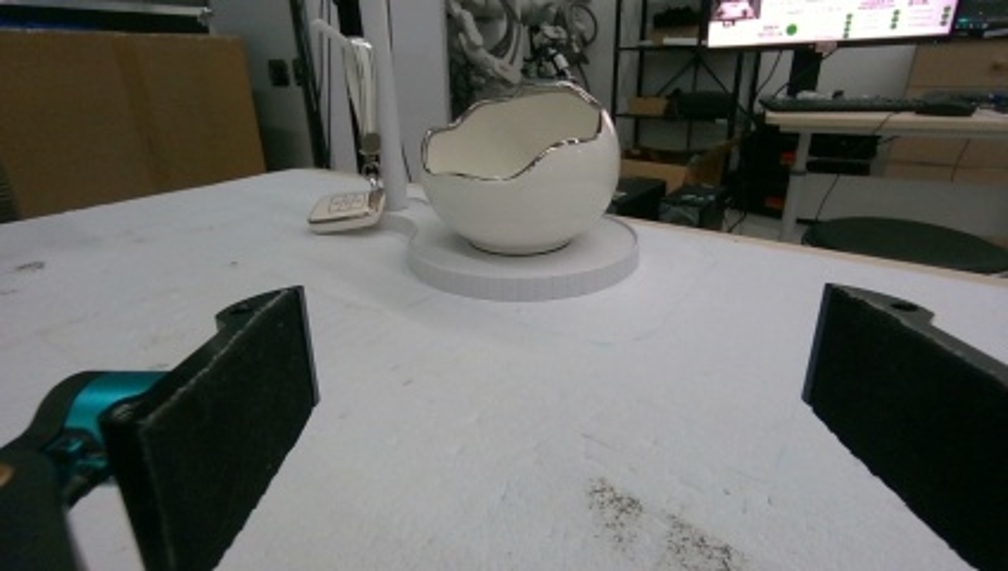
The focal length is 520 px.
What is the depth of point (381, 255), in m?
0.390
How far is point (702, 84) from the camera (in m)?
3.021
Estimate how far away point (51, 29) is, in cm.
165.0
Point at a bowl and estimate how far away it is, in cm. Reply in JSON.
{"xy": [519, 177], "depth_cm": 29.4}
